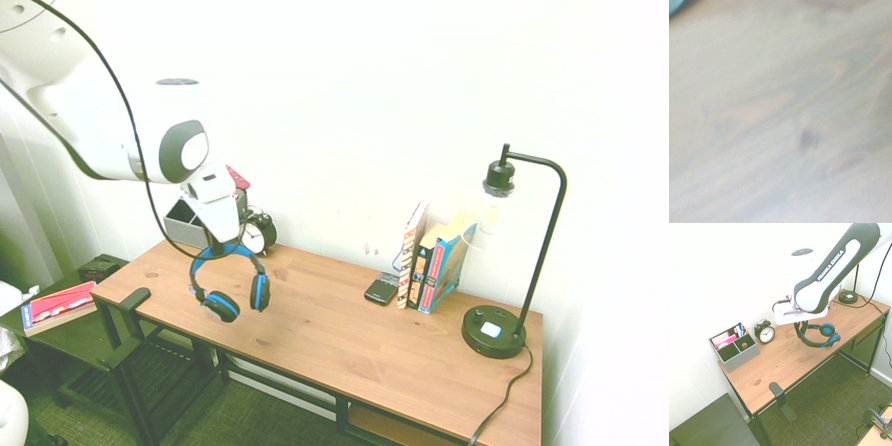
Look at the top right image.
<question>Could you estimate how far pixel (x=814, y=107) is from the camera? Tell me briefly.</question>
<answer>Around 31 cm.</answer>
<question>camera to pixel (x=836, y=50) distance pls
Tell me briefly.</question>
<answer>Roughly 32 cm from the viewpoint.</answer>
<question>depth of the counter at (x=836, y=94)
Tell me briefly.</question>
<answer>Depth: 31 cm.</answer>
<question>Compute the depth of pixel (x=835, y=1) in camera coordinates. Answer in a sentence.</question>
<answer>The camera is 32 cm from pixel (x=835, y=1).</answer>
